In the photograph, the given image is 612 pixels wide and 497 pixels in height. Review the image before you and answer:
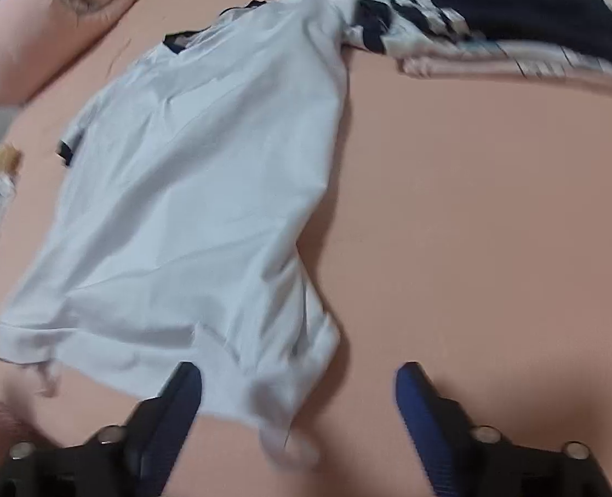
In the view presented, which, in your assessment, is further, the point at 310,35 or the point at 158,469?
the point at 310,35

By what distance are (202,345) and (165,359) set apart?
0.030 metres

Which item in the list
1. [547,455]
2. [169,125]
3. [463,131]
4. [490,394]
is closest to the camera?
[547,455]

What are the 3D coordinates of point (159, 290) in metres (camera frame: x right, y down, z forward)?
(-0.085, 0.023, 0.184)

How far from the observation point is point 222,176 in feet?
0.721

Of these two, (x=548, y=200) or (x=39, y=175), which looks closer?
(x=548, y=200)

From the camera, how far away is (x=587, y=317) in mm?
120

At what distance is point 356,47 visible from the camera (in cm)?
24.4

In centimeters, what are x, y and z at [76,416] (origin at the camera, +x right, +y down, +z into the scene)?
(-17.2, 12.2, 18.8)

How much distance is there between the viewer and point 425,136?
0.621ft

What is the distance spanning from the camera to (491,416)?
120 millimetres

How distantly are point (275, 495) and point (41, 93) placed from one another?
96.9 centimetres

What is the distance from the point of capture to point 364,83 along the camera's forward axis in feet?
0.731

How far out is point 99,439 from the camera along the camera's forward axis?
0.065m

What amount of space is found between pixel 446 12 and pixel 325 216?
179mm

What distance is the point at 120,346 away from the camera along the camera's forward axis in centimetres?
18.9

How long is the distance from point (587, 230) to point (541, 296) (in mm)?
50

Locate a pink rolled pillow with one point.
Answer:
(56, 1)
